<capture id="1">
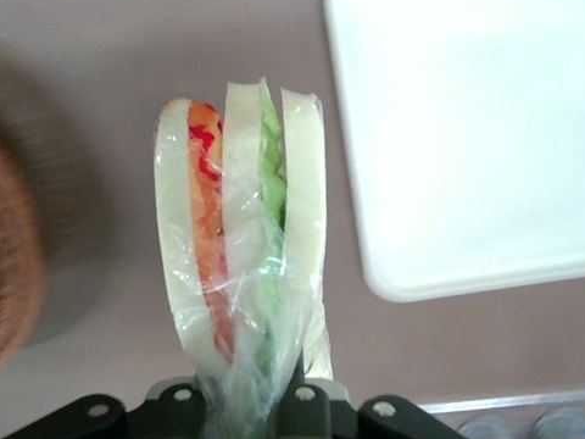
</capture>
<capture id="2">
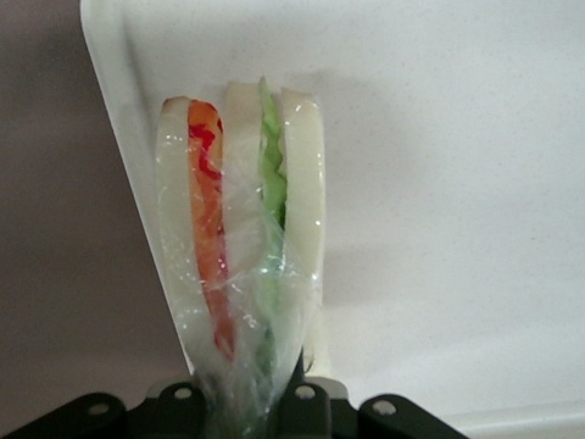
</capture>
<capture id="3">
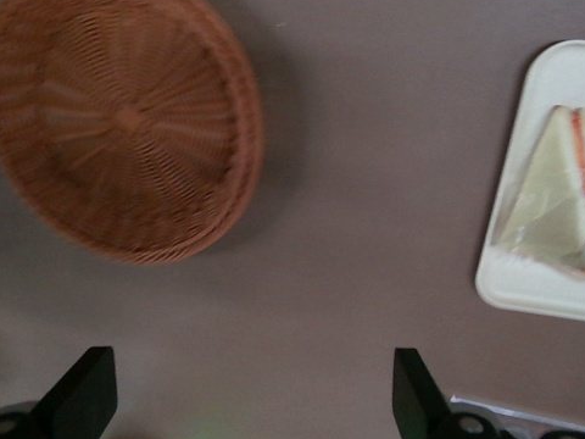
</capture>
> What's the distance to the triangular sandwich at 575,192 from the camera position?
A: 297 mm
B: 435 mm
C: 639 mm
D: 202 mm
B
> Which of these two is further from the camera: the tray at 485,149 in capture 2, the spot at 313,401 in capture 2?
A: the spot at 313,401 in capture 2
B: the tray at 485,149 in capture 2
B
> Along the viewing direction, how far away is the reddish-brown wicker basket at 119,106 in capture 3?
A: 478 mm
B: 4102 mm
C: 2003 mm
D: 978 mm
A
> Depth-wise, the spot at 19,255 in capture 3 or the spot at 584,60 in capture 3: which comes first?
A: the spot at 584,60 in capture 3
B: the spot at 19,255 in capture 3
A
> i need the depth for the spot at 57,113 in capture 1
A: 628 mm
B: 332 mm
B
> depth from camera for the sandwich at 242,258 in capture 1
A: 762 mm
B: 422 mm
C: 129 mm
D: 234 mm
C
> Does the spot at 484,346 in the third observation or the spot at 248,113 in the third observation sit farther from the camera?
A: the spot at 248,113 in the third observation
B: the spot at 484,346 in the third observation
B
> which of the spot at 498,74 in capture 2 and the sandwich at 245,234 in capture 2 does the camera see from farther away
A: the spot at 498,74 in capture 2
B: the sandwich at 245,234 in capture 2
A
